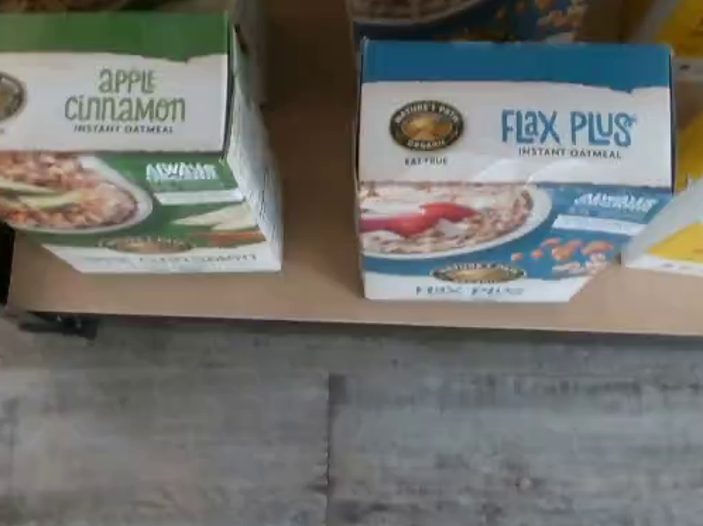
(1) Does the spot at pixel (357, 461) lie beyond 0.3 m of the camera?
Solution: Yes
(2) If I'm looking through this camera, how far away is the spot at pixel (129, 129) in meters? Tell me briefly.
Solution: It's about 0.345 m away.
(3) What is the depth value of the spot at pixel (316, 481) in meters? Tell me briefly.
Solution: Around 0.589 m.
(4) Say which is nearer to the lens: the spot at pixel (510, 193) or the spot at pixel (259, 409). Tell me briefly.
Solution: The spot at pixel (510, 193) is closer.
